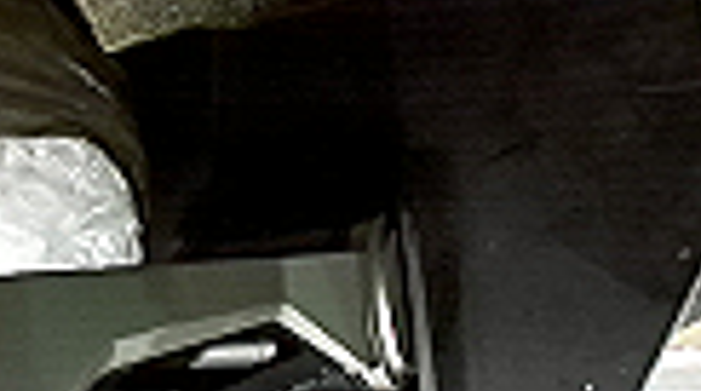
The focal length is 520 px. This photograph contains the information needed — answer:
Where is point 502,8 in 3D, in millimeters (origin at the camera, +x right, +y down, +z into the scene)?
(133, -163, 462)

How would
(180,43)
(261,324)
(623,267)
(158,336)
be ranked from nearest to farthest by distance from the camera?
(158,336), (261,324), (623,267), (180,43)

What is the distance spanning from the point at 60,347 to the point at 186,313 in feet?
0.172

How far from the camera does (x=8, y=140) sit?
29.4cm

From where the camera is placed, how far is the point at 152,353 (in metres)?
0.185

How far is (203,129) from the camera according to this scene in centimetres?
54.3

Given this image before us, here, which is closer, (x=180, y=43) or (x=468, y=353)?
(x=468, y=353)

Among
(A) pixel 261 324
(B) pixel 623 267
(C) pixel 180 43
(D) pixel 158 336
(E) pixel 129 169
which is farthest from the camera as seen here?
(C) pixel 180 43

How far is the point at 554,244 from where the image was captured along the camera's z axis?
0.422 meters

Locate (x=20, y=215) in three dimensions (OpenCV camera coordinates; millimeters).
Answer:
(-182, 11, 286)

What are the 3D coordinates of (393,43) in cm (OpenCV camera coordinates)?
(4.0, -14.0, 48.7)

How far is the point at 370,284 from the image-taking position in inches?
14.02

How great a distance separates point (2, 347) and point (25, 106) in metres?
0.215

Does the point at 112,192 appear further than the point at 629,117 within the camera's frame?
No

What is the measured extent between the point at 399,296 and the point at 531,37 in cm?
25.2

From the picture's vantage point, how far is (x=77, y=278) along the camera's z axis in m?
0.166

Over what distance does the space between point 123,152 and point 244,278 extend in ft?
0.479

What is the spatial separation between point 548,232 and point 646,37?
0.175m

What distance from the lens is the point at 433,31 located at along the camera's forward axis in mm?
477

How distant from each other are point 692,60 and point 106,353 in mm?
453

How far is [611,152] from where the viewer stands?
0.423m

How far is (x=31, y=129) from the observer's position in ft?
1.001

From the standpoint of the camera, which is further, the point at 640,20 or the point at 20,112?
the point at 640,20
